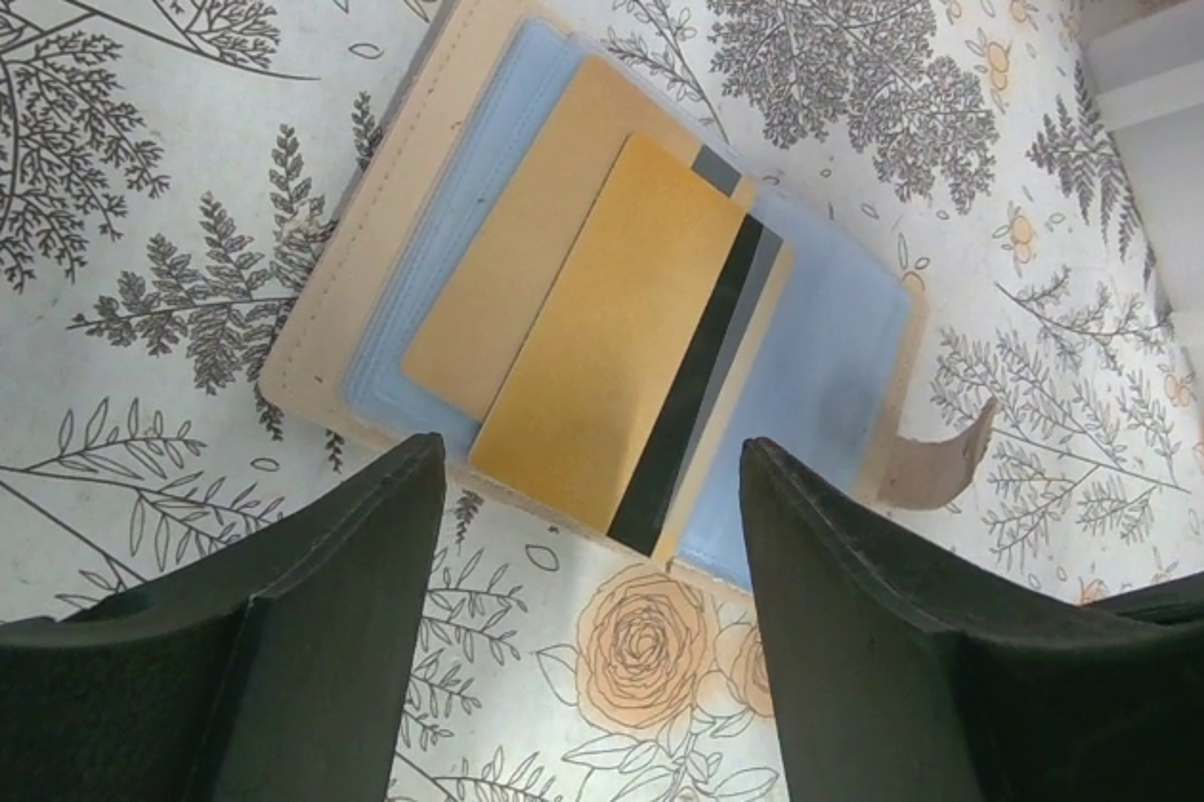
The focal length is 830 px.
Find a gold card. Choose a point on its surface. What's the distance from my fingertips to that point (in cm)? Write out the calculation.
Where the fingertips would meet: at (594, 456), depth ~ 14.9 cm
Gold card: at (576, 409), depth ~ 17.9 cm
Ahead = object depth - fingertip depth = 17.9 - 14.9 = 3.0 cm
Right of the fingertips ~ -0.4 cm
Down from the fingertips ~ -0.6 cm
Distance = sqrt(ahead**2 + right**2 + down**2) = sqrt(3.0**2 + (-0.4)**2 + (-0.6)**2) = 3.1 cm
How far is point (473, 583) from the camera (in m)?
0.175
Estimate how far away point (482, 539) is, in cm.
17.7
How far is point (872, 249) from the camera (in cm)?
24.3
